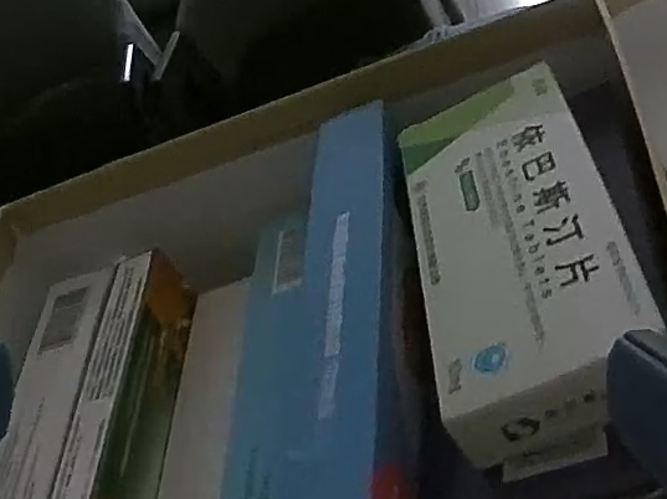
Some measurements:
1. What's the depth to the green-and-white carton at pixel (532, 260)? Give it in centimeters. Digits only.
21.0
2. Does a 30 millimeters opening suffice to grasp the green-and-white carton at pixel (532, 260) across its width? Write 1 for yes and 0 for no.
0
